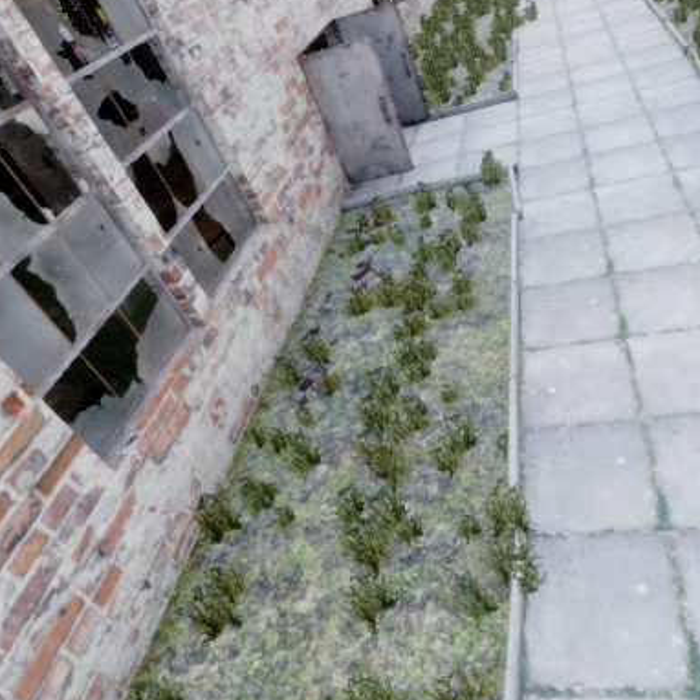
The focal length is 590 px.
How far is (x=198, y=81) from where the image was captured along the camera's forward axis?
639 cm

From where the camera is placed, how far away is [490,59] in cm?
1221

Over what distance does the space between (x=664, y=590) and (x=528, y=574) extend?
0.86 m

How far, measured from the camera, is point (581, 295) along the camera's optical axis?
593 centimetres

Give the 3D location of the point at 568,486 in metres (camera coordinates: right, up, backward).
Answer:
(1.70, -1.05, -4.43)

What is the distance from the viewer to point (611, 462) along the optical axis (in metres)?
4.43

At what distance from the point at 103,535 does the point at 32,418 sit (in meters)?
1.04

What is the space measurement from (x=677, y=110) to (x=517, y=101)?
10.4 ft

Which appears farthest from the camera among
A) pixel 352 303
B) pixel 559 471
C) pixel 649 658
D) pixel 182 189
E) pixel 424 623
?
pixel 182 189

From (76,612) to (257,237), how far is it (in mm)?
4288

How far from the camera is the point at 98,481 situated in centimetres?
467

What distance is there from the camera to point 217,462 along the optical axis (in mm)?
5938

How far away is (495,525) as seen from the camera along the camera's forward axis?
3.88 metres

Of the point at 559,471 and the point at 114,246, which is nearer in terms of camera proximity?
the point at 559,471

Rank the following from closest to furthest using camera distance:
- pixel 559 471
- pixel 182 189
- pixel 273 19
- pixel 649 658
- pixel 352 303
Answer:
pixel 649 658, pixel 559 471, pixel 352 303, pixel 273 19, pixel 182 189

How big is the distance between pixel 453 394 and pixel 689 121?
19.1ft

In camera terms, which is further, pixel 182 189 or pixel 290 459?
pixel 182 189

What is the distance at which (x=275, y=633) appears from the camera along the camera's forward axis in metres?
4.57

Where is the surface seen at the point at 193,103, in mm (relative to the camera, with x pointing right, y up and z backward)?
(-1672, 2692, -6461)

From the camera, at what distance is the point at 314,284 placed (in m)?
8.13

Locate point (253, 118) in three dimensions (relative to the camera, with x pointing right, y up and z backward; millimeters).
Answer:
(-1172, 2909, -7344)

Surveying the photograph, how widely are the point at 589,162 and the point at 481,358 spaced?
13.3ft
